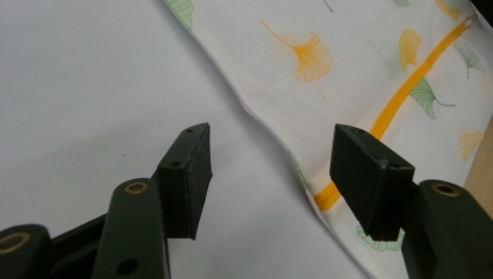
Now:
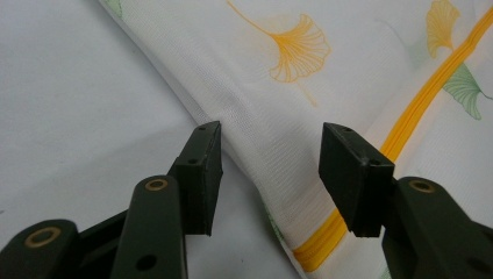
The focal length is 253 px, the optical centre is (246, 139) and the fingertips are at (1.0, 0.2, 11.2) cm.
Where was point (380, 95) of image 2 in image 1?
[367, 96]
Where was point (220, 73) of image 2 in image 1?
[257, 73]
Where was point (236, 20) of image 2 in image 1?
[266, 34]
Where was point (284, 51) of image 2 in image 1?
[302, 59]
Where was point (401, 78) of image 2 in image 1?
[381, 85]
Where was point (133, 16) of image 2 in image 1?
[198, 29]
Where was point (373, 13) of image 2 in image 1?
[362, 35]
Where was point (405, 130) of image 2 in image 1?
[384, 123]
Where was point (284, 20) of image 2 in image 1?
[300, 36]
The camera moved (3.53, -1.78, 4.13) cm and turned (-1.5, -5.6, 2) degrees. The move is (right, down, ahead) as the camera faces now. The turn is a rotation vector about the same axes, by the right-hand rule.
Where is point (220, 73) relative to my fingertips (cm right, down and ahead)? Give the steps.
Same point in image 1: (257, 73)
Lens distortion: small
Corrected for the turn = (257, 73) rotated by (1.5, 5.6, -2) degrees = (280, 64)
Disparity in x = 280 − 220 = 60 px
Pixels from centre = 280 − 246 = 34 px
Depth = (focal length × move right − pixels from centre × move ahead) / disparity = (253 × 3.53 − 34 × 4.13) / 60 = (893.09 − 140.42) / 60 = 752.67 / 60 = 12.5 cm
Right of the camera = (x − centre x) × depth / focal length = (220 − 246) × 12.5 / 253 = -1.3 cm
Down from the camera = (y − centre y) × depth / focal length = (73 − 139) × 12.5 / 253 = -3.3 cm
From the fingertips = (right, down, depth) − fingertips = (-1.3, -3.3, 12.5) − (1.0, 0.2, 11.2) = (-2.3, -3.5, 1.3) cm
Between the fingers? no
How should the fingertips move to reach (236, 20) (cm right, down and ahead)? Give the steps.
Same point in image 1: (266, 34)
Lens distortion: small
Corrected for the turn = (266, 34) rotated by (1.5, 5.6, -2) degrees = (288, 24)
Disparity in x = 288 − 236 = 52 px
Pixels from centre = 288 − 246 = 42 px
Depth = (focal length × move right − pixels from centre × move ahead) / disparity = (253 × 3.53 − 42 × 4.13) / 52 = (893.09 − 173.46) / 52 = 719.63 / 52 = 13.8 cm
Right of the camera = (x − centre x) × depth / focal length = (236 − 246) × 13.8 / 253 = -0.5 cm
Down from the camera = (y − centre y) × depth / focal length = (20 − 139) × 13.8 / 253 = -6.5 cm
From the fingertips = (right, down, depth) − fingertips = (-0.5, -6.5, 13.8) − (1.0, 0.2, 11.2) = (-1.5, -6.7, 2.6) cm
Between the fingers? no
